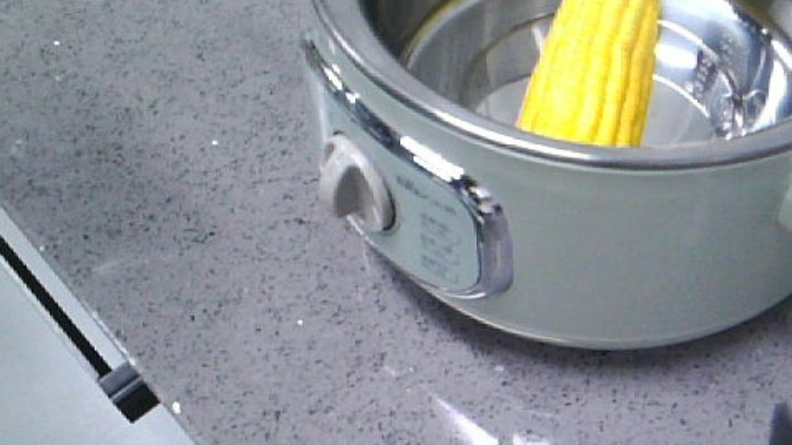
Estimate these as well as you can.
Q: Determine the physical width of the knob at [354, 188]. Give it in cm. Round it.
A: I'd estimate 4 centimeters.
